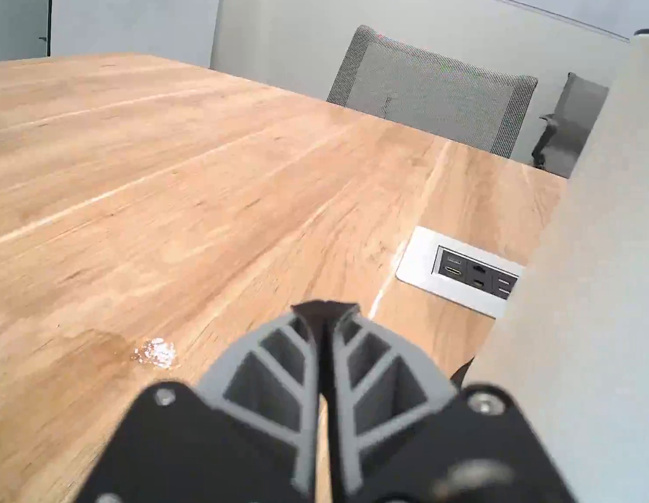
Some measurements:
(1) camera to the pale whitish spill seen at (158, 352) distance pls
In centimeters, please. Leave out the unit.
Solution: 25.3
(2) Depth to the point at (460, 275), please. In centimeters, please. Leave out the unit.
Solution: 41.0
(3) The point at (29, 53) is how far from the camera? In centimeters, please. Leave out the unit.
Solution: 181.6
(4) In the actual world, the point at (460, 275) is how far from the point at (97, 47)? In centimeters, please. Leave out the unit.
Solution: 219.6
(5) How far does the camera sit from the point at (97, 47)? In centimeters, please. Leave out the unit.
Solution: 189.4
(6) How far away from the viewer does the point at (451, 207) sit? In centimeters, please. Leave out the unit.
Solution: 55.3
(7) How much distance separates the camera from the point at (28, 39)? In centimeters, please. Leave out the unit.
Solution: 177.7
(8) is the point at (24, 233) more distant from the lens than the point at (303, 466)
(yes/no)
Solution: Yes.
